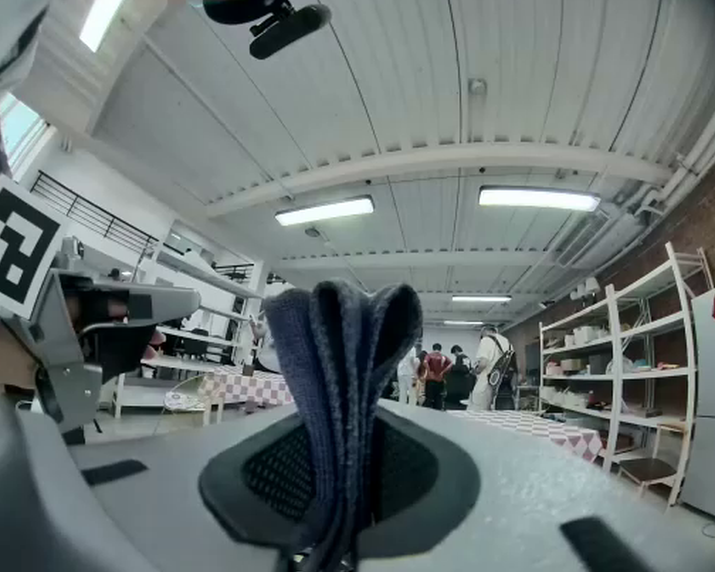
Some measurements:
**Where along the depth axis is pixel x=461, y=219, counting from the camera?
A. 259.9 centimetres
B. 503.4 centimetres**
A

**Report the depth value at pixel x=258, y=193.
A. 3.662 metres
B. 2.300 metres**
B

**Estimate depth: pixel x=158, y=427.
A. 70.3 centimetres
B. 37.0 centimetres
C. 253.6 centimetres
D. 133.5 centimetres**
D

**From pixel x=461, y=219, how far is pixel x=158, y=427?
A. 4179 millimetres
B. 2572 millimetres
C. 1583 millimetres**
A

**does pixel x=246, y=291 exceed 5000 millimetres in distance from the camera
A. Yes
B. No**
B

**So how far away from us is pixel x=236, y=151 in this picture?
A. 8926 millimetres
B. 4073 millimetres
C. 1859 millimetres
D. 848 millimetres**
C

